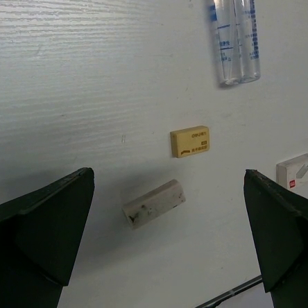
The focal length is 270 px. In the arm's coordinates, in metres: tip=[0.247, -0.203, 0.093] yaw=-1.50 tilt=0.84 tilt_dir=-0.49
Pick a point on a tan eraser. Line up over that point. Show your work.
Tan eraser: pixel (190, 142)
Going straight down, the gripper lands at: (119, 147)
Gap right in the picture ≈ 0.058 m
Gap up in the picture ≈ 0.002 m
Picture right, in the arm's axes = (cos(yaw), sin(yaw)) = (cos(-1.50), sin(-1.50)) = (0.071, -0.997)
Picture up, in the arm's axes = (-sin(yaw), cos(yaw)) = (0.997, 0.071)
Move = gap right × picture right + gap up × picture up = 0.058 × (0.071, -0.997) + 0.002 × (0.997, 0.071) = (0.006, -0.058) m
New position = tip + move = (0.247, -0.203) + (0.006, -0.058) = (0.253, -0.261) m
Length of the move = √(0.006² + (-0.058)²) = 0.058 m
Lined up before the move (within 0.02 m)? 0.058 ≥ 0.02, so no
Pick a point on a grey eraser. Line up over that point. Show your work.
Grey eraser: pixel (155, 202)
Going straight down, the gripper lands at: (119, 147)
Gap right in the picture ≈ 0.026 m
Gap up in the picture ≈ -0.049 m
Picture right, in the arm's axes = (cos(yaw), sin(yaw)) = (cos(-1.50), sin(-1.50)) = (0.071, -0.997)
Picture up, in the arm's axes = (-sin(yaw), cos(yaw)) = (0.997, 0.071)
Move = gap right × picture right + gap up × picture up = 0.026 × (0.071, -0.997) + (-0.049) × (0.997, 0.071) = (-0.047, -0.029) m
New position = tip + move = (0.247, -0.203) + (-0.047, -0.029) = (0.200, -0.232) m
Length of the move = √((-0.047)² + (-0.029)²) = 0.055 m
Lined up before the move (within 0.02 m)? 0.055 ≥ 0.02, so no
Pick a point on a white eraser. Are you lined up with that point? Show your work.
White eraser: pixel (298, 171)
Going straight down, the gripper lands at: (119, 147)
Gap right in the picture ≈ 0.200 m
Gap up in the picture ≈ -0.045 m
Picture right, in the arm's axes = (cos(yaw), sin(yaw)) = (cos(-1.50), sin(-1.50)) = (0.071, -0.997)
Picture up, in the arm's axes = (-sin(yaw), cos(yaw)) = (0.997, 0.071)
Move = gap right × picture right + gap up × picture up = 0.200 × (0.071, -0.997) + (-0.045) × (0.997, 0.071) = (-0.031, -0.203) m
New position = tip + move = (0.247, -0.203) + (-0.031, -0.203) = (0.216, -0.406) m
Length of the move = √((-0.031)² + (-0.203)²) = 0.205 m
Lined up (within 0.02 m)? 0.205 ≥ 0.02, so no
